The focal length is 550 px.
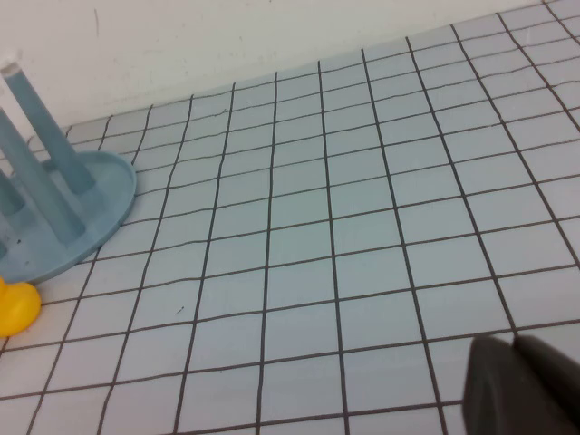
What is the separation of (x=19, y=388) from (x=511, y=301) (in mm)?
325

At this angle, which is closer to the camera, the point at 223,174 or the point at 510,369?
the point at 510,369

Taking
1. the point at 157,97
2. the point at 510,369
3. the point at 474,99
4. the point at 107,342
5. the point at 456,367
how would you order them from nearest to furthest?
the point at 510,369, the point at 456,367, the point at 107,342, the point at 474,99, the point at 157,97

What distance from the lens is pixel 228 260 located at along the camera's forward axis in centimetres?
41.6

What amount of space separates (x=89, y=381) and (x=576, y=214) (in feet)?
1.13

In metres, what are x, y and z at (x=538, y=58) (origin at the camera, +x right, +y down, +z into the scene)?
(0.241, -0.157, 0.519)

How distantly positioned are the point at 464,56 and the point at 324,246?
280 mm

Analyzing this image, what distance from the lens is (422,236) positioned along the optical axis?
39.0cm

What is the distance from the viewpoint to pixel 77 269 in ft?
1.46

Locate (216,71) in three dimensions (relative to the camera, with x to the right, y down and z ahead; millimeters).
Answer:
(-73, -169, 603)

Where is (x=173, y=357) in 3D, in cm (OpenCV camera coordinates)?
(-7.2, 8.8, 36.2)

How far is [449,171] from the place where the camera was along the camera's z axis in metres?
0.43

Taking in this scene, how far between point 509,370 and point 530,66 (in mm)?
489

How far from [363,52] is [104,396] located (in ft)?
1.44

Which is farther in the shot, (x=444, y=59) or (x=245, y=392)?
(x=444, y=59)

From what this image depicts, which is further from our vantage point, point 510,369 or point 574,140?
point 574,140

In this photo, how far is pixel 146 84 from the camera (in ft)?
1.99

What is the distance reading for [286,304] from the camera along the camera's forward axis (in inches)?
14.68

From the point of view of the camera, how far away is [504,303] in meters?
0.34

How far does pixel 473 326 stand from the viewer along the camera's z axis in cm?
33.0

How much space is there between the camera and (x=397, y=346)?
331mm

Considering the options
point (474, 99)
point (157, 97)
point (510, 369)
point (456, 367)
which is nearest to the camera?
point (510, 369)

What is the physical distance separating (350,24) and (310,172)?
20.6cm
